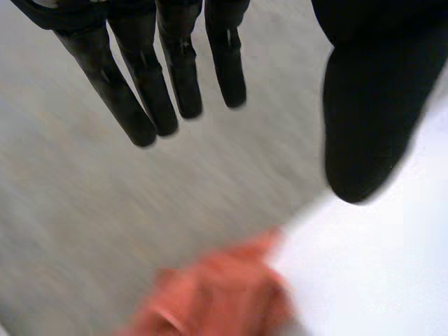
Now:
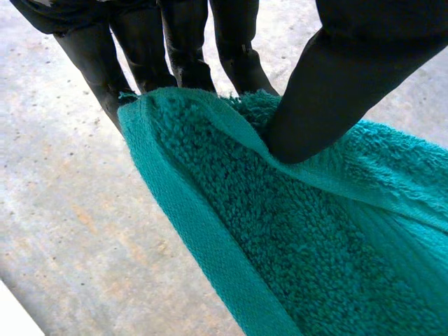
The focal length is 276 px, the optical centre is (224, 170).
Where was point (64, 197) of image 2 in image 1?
out of view
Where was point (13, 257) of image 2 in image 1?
out of view
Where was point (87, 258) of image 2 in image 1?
out of view
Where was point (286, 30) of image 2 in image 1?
out of view
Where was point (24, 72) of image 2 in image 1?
out of view
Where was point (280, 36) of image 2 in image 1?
out of view
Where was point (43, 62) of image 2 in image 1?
out of view
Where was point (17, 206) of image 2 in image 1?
out of view
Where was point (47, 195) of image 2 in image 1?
out of view
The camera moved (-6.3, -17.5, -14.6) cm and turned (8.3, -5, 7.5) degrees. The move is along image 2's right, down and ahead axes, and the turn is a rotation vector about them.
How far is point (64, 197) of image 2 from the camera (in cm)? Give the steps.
Same point in image 1: out of view, so can't triangulate
Depth: about 68.8 cm
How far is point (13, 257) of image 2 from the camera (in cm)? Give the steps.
Same point in image 1: out of view, so can't triangulate
Depth: about 65.3 cm
